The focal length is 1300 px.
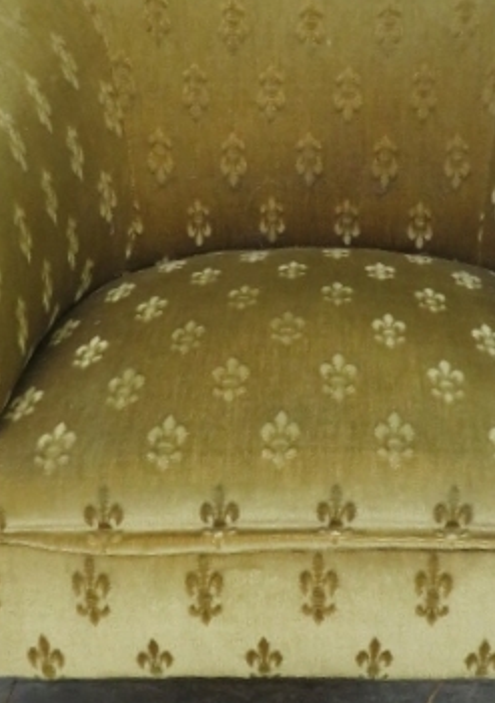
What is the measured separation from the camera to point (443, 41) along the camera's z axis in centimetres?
132

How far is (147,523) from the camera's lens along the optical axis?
3.26ft

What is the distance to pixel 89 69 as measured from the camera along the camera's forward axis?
1299mm

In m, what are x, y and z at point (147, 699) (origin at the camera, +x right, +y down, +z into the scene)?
(-0.11, 0.38, 1.44)

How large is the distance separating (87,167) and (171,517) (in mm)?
425

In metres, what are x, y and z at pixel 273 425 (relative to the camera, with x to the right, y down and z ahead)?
(0.02, 0.06, 1.02)

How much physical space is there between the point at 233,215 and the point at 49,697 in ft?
1.87

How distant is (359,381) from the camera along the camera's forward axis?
3.44 feet

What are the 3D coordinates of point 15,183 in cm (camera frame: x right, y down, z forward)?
(-20, -14, 110)

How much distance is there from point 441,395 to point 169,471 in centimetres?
23

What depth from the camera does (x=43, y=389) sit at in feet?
3.57

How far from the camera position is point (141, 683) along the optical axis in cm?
147

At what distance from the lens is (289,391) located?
3.42 ft

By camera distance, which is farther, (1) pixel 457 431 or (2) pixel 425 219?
(2) pixel 425 219

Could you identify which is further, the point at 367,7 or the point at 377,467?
the point at 367,7

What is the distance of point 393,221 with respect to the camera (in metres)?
1.36

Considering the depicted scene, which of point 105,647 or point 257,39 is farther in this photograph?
point 257,39

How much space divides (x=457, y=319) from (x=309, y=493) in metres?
0.25

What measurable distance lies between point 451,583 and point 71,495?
0.99ft

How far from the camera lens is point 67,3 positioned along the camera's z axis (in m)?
1.29

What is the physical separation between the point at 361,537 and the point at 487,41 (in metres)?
0.59
